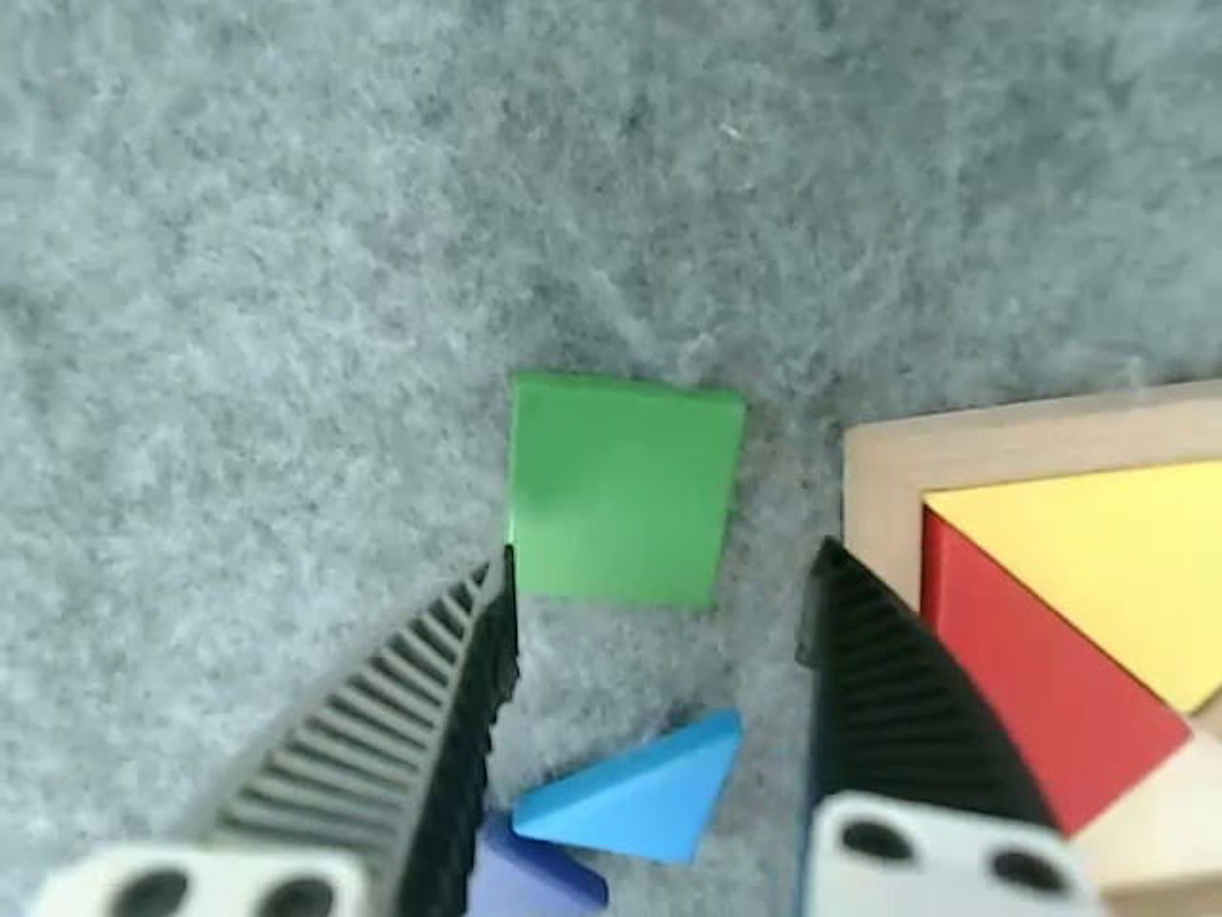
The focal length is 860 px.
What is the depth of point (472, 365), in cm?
14.2
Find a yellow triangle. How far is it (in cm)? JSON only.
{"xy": [1117, 549], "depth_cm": 14.5}
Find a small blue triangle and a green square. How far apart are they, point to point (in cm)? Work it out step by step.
Small blue triangle: at (642, 803), depth ≈ 15.9 cm
Green square: at (621, 467), depth ≈ 14.0 cm
Gap across the image ≈ 6.2 cm
Depth gap = 15.9 - 14.0 = 1.9 cm
Distance = sqrt(gap across the image^2 + depth gap^2) = sqrt(6.2^2 + 1.9^2) = 6.5 cm
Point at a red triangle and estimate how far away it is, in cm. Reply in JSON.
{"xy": [1089, 726], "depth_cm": 15.8}
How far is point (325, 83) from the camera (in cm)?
12.5
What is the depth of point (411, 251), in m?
0.136
